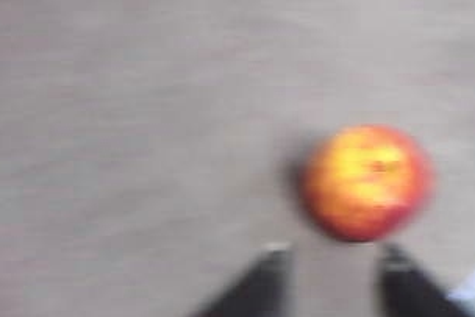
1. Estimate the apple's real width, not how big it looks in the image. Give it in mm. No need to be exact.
~79 millimeters
